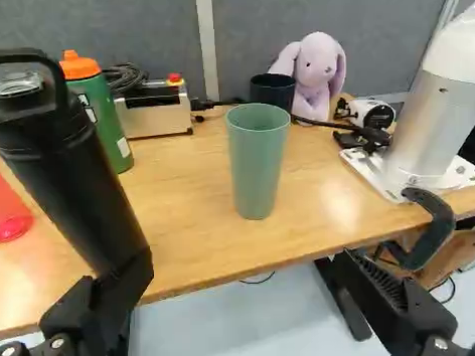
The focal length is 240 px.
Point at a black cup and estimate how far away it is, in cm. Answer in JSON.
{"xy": [273, 92], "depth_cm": 41.0}
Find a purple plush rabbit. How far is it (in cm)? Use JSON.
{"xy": [319, 68], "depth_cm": 57.6}
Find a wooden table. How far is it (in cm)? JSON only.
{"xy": [182, 239], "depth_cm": 37.2}
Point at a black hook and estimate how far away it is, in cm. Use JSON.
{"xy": [430, 229], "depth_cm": 40.5}
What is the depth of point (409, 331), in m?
0.108
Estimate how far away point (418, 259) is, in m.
0.438
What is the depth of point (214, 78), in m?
0.724
